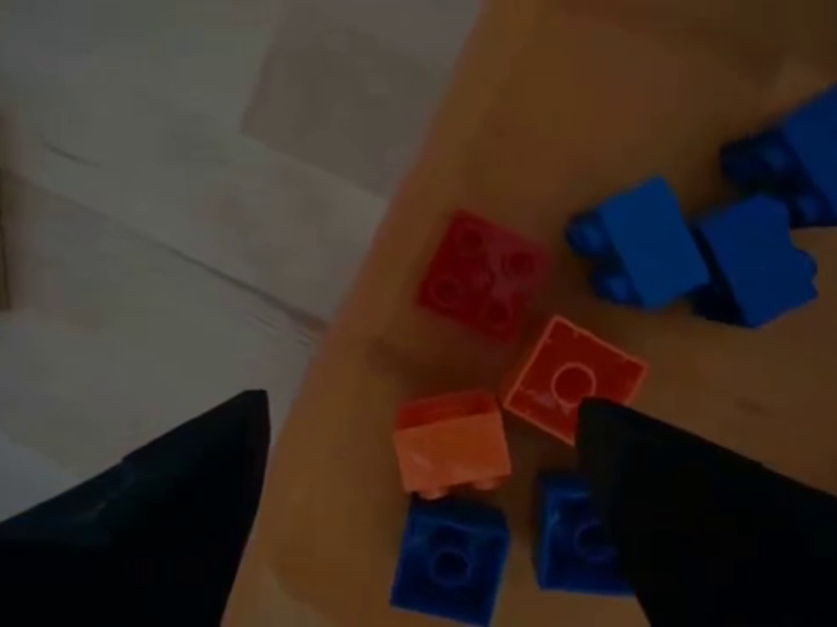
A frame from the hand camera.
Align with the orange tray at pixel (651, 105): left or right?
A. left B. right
B
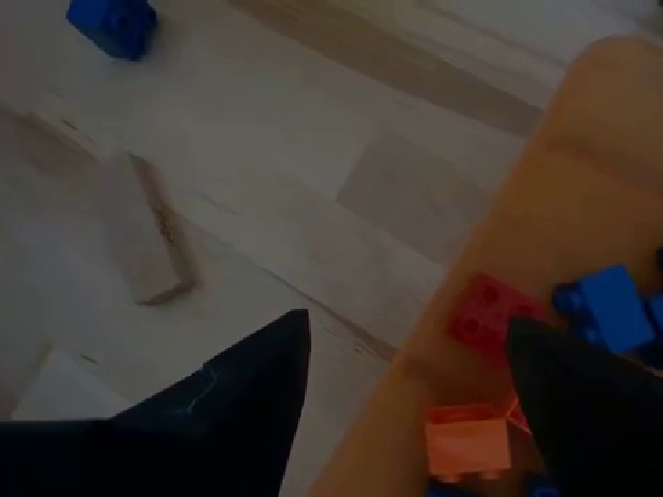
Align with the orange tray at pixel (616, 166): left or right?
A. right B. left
A
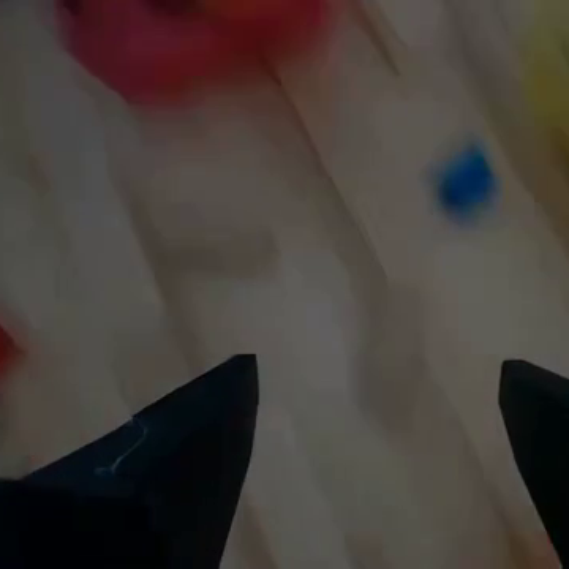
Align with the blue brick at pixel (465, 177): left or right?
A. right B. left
A
